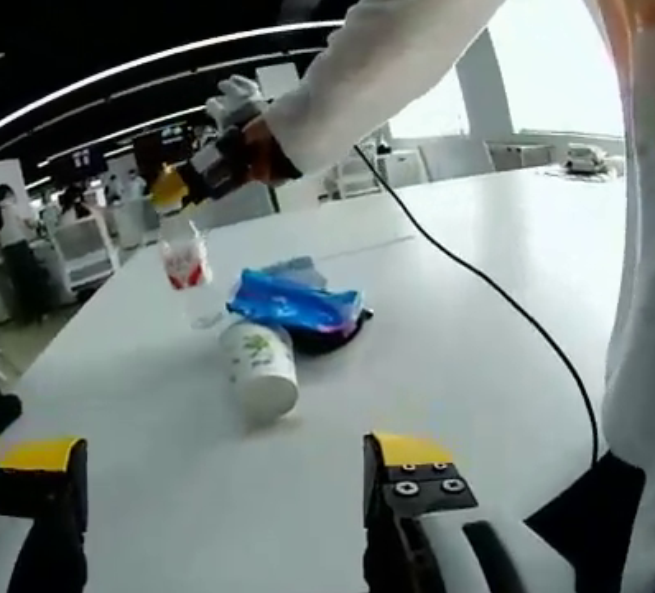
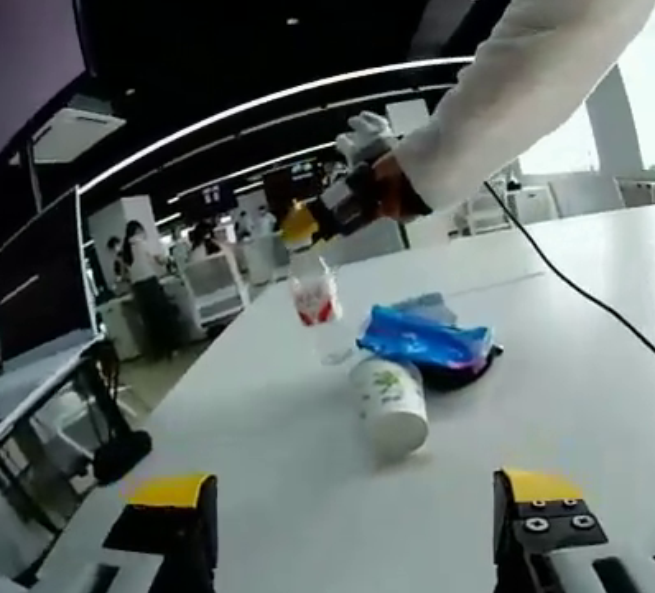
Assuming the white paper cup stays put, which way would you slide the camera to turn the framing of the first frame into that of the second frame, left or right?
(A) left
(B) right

(A) left

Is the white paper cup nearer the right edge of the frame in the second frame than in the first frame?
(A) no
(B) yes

(B) yes

